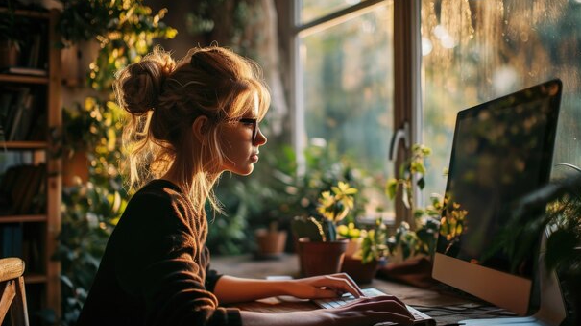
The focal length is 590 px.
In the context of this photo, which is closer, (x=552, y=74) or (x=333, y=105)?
(x=552, y=74)

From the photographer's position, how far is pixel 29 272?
2777mm

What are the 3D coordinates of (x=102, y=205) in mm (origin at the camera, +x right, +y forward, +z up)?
(-860, 2703, -193)

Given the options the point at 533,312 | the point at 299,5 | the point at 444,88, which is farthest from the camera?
the point at 299,5

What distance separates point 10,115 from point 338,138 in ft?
5.58

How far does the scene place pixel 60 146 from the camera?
2.69 meters

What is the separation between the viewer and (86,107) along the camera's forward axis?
2.81 metres

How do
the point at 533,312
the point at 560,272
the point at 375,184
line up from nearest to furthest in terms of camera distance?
the point at 533,312 → the point at 560,272 → the point at 375,184

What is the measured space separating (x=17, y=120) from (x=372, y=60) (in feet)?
5.77

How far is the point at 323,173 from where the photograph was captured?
10.5ft

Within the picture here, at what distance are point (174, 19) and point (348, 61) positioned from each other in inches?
48.8

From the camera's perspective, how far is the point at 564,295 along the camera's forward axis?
1.38 m

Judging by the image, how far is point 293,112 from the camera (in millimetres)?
3672

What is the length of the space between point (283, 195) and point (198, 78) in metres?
1.98

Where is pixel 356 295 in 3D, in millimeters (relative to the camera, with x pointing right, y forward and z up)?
(181, 1610, -361)

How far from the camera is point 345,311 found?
1.29 m

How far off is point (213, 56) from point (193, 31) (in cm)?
223

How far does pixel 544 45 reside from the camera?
1846mm

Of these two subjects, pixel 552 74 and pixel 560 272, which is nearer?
pixel 560 272

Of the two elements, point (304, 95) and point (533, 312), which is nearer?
point (533, 312)

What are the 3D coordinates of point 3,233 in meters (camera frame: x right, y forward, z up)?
(-1.31, 2.70, -0.32)

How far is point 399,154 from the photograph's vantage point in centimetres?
263

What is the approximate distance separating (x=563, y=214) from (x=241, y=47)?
101 inches
